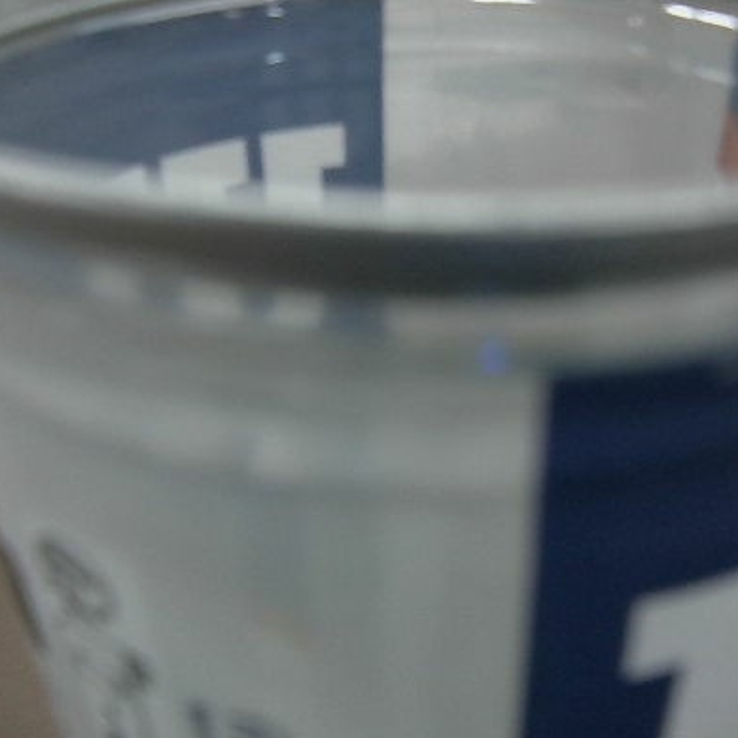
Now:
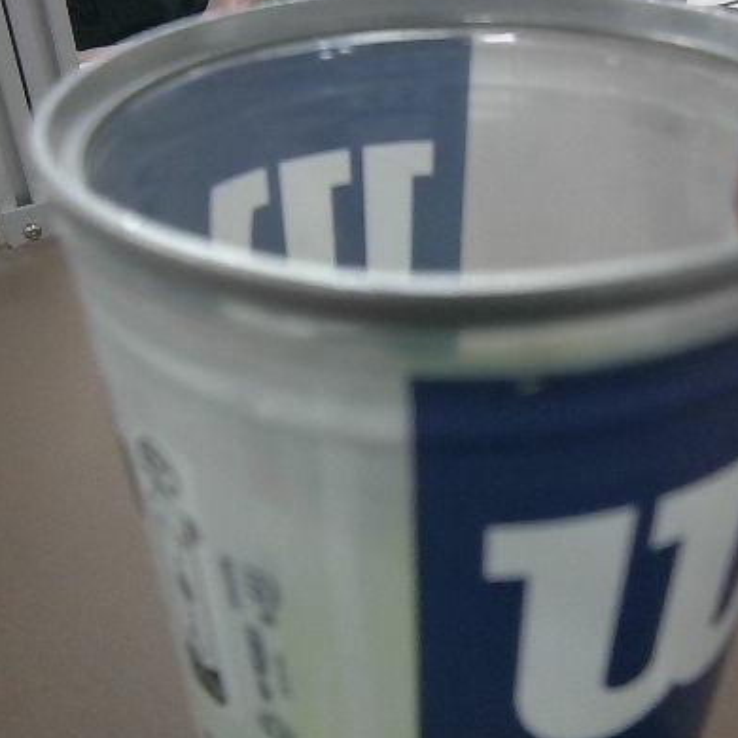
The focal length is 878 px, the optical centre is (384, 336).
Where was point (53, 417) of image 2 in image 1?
hidden
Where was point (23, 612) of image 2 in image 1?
[23, 642]
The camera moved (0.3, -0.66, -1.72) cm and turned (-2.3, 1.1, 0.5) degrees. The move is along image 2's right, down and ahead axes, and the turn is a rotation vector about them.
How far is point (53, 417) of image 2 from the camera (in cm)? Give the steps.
Same point in image 1: hidden, so can't triangulate
Depth by eye ≈ 38.3 cm
